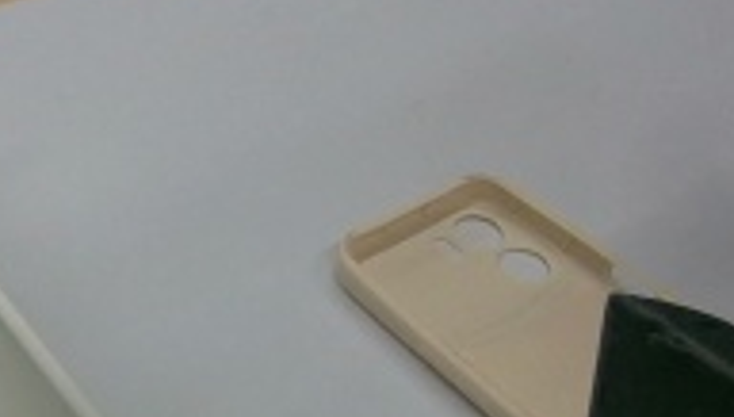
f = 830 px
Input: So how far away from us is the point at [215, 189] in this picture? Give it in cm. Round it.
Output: The camera is 31 centimetres from the point at [215, 189].
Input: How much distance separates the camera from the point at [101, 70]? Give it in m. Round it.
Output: Roughly 0.37 metres from the viewpoint.
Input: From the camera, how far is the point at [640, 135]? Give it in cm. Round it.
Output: Its depth is about 39 centimetres.
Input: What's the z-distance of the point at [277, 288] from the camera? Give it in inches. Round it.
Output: 11 inches, roughly.
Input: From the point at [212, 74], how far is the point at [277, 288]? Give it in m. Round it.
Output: approx 0.14 metres
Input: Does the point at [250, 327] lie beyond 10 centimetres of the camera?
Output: yes
